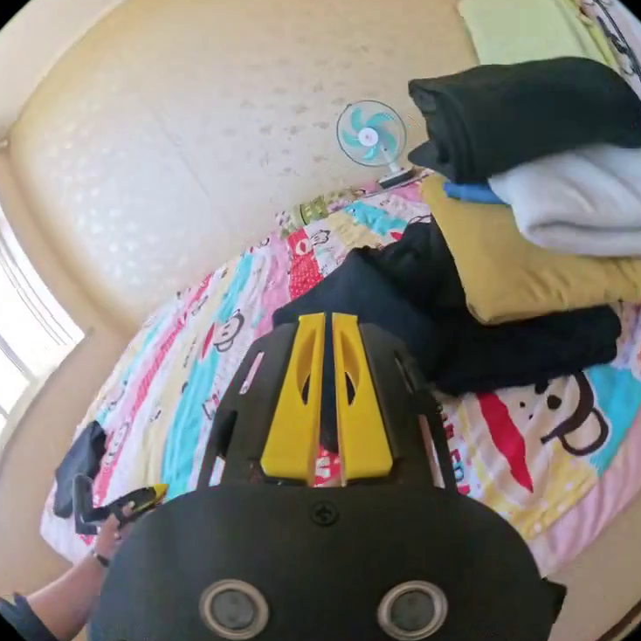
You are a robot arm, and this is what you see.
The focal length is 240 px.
0.45 meters — is the patterned bed sheet near (193,386) closer than that to the camera? Reply YES or NO. NO.
Say the depth of the small fan near (370,133). Use meters. Round it. 1.5 meters.
Tell me how far into the scene the surface at (164,145) sits, measured from the camera. Use meters. Round it. 1.4 meters.
Does the surface at (125,215) sit beyond the 0.87 meters mark from the camera? Reply YES or NO. YES.
how far is the patterned bed sheet near (193,386) from the small fan near (370,133) in real life
Use meters. Round it. 1.9 meters.
